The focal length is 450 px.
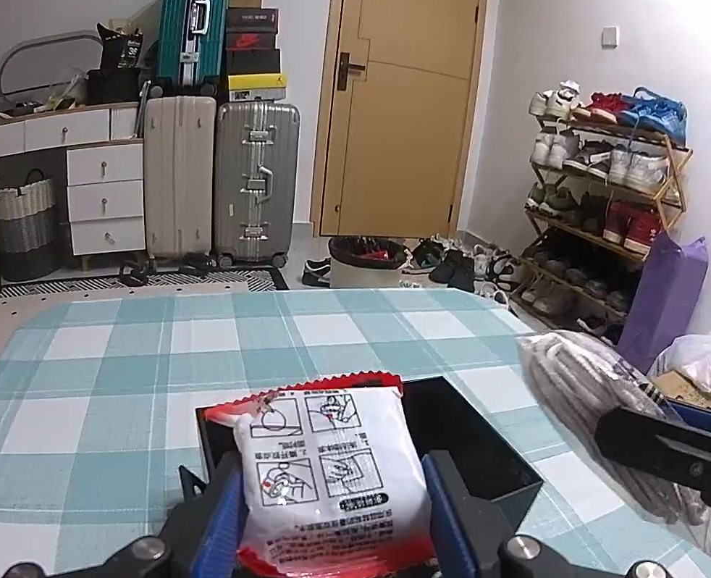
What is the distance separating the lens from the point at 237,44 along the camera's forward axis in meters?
1.71

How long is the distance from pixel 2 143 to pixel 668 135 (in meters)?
2.53

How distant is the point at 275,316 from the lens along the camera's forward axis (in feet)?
1.80

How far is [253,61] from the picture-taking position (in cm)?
175.0

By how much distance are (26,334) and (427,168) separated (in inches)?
96.55

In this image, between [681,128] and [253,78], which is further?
[253,78]

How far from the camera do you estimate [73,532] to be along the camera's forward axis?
0.21 metres

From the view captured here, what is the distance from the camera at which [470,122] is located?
8.344ft

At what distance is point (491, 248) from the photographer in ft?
7.40

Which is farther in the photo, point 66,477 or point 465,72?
point 465,72

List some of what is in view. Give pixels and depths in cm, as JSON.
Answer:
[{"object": "black box", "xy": [493, 468], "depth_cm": 25.6}, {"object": "desk", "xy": [87, 417], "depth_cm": 32.1}]

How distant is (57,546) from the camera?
19.8cm

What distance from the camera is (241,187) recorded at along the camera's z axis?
1817mm

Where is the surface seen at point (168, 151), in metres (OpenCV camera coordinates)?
(-0.761, -0.588, 1.671)

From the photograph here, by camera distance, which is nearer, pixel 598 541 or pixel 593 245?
pixel 598 541

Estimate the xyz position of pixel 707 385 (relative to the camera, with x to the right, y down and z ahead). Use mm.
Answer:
(1085, 249, 1023)

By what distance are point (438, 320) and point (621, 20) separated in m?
1.82

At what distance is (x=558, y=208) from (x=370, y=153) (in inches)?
45.53
